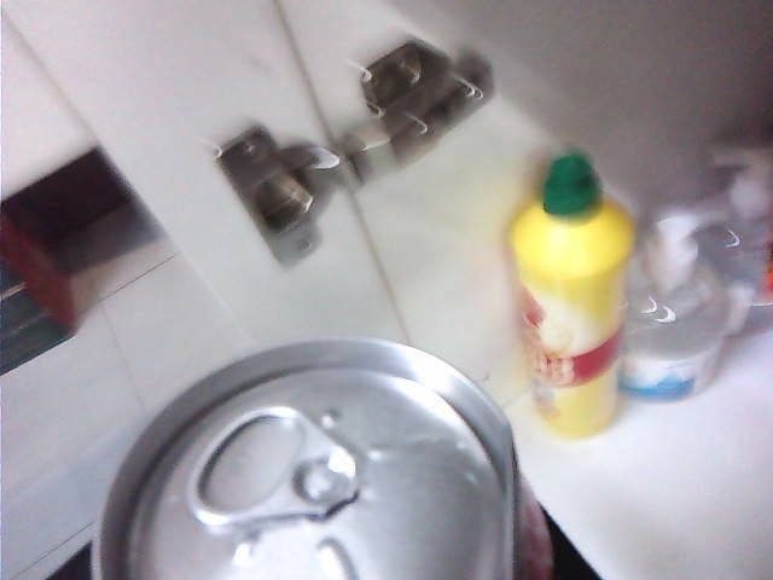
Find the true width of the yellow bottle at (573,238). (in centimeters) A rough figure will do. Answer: 6
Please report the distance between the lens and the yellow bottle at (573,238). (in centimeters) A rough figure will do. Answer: 29
